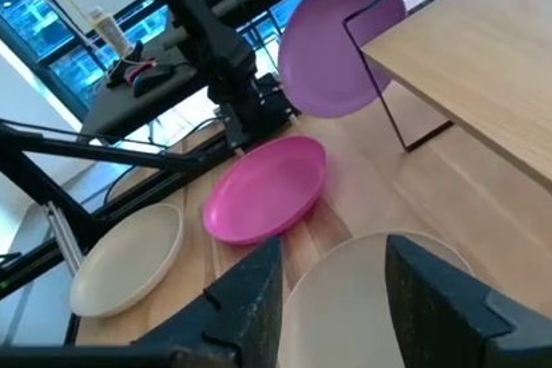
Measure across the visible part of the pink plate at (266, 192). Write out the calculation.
True size ≈ 19.2 cm
Edges: (210, 234), (323, 149)
Size in the image = sqrt((323 - 210)^2 + (234 - 149)^2) = 141 px
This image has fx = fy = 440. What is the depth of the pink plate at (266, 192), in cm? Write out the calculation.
Distance = focal length * true size / size in the image = 440 * 19.2 / 141 = 59.9 cm
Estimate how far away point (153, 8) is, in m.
3.01
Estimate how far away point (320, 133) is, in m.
0.67
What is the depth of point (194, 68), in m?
1.03
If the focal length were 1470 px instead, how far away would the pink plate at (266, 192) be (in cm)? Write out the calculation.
Distance = focal length * true size / size in the image = 1470 * 19.2 / 141 = 200.2 cm
